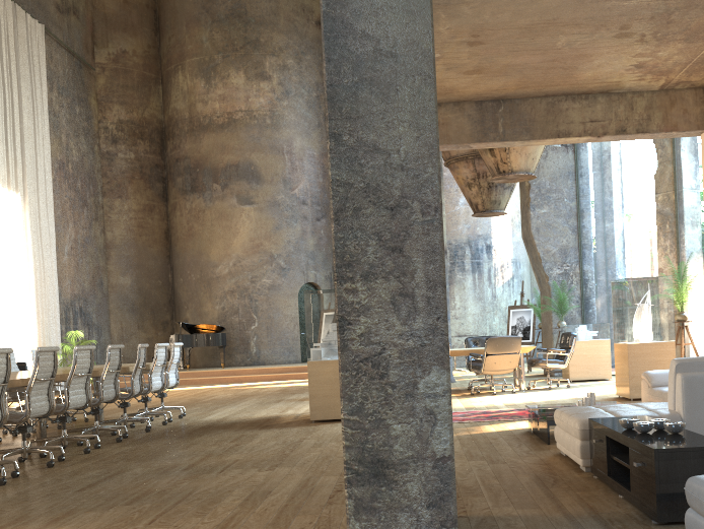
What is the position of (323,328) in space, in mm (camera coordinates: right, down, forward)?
(-1686, 3766, 52212)

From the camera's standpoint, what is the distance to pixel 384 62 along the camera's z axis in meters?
3.65

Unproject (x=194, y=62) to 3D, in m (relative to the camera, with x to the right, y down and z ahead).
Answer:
(-4.39, -5.58, 25.81)

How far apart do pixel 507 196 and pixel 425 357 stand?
56.9 ft

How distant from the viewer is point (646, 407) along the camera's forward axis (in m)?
6.18

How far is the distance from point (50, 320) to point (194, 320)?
536 centimetres

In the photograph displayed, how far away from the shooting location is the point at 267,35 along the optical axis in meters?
25.6

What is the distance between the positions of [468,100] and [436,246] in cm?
807

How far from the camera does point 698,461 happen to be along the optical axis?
4081mm

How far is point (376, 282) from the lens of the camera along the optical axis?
11.7 ft

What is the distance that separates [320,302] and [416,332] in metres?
40.4

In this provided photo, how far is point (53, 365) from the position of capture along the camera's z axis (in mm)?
7894

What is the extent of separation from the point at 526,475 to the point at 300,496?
59.2 inches

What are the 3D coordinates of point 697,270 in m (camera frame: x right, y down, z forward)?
(9.68, 0.17, 24.77)

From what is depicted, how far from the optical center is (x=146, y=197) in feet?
86.7

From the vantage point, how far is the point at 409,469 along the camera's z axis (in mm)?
3509

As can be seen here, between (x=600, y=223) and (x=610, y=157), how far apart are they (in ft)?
53.2

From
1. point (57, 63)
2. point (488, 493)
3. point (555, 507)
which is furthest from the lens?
point (57, 63)

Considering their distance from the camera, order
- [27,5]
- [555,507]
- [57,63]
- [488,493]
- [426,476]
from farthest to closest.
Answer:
[57,63] → [27,5] → [488,493] → [555,507] → [426,476]

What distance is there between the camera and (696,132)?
36.9ft

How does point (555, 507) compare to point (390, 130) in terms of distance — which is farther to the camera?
point (555, 507)

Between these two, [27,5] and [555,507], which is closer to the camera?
[555,507]

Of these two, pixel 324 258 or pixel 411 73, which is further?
pixel 324 258
